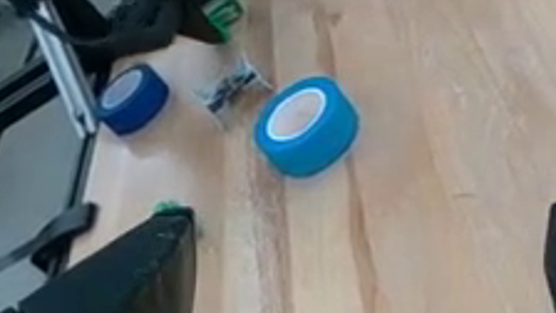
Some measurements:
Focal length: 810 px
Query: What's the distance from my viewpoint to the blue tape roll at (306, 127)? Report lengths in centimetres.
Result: The camera is 48 centimetres from the blue tape roll at (306, 127).
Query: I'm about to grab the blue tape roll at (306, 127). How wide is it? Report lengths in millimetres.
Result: Roughly 60 millimetres.
